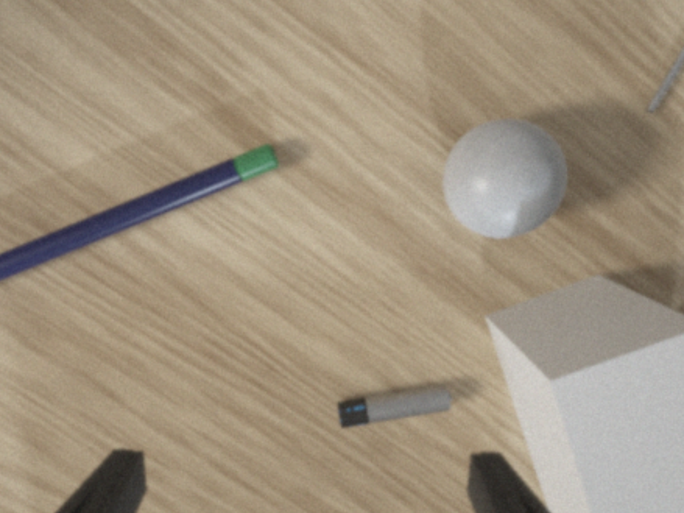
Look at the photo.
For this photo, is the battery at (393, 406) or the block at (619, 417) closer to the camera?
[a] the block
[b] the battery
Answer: a
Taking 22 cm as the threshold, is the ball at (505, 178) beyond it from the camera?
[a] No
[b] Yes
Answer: a
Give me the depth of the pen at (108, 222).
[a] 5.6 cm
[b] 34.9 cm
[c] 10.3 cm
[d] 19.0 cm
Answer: d
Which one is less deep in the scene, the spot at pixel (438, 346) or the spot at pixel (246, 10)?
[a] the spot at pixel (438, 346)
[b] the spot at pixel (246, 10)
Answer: b
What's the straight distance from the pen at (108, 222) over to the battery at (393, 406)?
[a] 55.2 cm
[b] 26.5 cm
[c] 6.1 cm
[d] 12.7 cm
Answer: d
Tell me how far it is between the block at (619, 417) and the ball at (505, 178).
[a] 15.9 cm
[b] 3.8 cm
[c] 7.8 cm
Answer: c
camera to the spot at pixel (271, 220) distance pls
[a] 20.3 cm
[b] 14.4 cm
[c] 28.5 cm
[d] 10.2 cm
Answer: a
